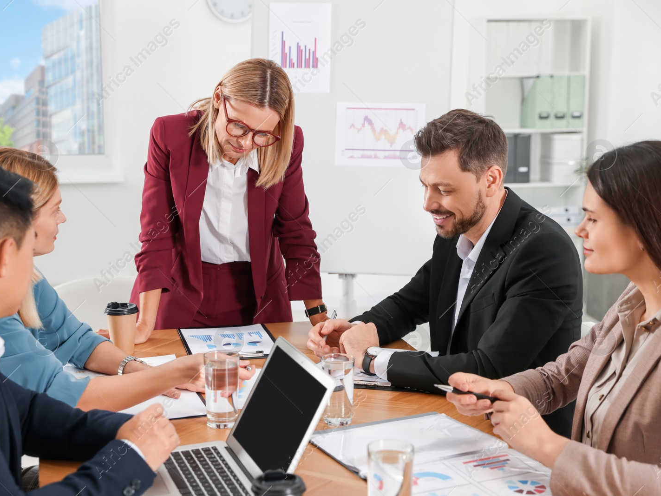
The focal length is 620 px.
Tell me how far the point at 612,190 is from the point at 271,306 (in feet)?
4.30

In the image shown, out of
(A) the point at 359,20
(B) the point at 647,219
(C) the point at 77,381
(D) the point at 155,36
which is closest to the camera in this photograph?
(B) the point at 647,219

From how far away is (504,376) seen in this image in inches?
62.4

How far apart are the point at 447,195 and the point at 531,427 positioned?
876mm

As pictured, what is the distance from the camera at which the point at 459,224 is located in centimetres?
185

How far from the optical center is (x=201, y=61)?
147 inches

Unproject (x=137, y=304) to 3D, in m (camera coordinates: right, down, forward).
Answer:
(-0.65, 0.19, 2.08)

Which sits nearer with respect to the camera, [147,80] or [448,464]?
[448,464]

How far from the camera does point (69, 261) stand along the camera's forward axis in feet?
12.2

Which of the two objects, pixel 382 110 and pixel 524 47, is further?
pixel 524 47

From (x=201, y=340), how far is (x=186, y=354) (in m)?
0.13

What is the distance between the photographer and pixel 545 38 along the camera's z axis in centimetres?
413

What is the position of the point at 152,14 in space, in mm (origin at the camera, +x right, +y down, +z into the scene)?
(-1047, -1375, 3651)

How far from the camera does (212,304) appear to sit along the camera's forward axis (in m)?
2.12

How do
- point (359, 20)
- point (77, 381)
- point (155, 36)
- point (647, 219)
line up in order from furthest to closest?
point (155, 36) > point (359, 20) > point (77, 381) > point (647, 219)

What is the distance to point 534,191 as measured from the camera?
173 inches

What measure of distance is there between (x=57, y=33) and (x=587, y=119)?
3.48m

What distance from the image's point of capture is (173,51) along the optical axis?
3.69 m

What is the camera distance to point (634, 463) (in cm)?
99

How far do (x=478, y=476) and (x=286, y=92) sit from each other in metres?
1.31

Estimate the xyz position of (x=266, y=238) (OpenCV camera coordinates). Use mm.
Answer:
(-222, -34, 2163)

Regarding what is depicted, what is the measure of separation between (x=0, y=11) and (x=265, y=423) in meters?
3.52

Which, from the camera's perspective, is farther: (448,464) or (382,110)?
(382,110)
